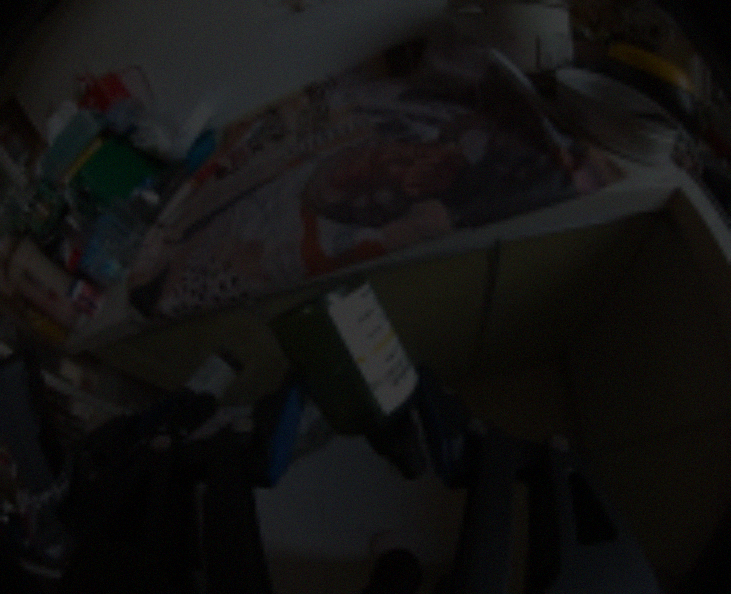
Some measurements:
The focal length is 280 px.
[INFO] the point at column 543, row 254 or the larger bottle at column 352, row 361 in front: The larger bottle at column 352, row 361
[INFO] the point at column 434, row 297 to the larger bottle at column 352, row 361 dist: 0.310 meters
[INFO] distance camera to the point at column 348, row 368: 0.091 meters
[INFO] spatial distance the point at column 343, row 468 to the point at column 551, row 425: 0.695 meters
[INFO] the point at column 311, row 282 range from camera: 0.297 meters
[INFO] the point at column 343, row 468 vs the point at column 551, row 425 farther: The point at column 343, row 468
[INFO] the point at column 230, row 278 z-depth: 0.291 meters
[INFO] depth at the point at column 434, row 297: 0.380 meters
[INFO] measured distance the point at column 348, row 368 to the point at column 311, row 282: 0.216 meters
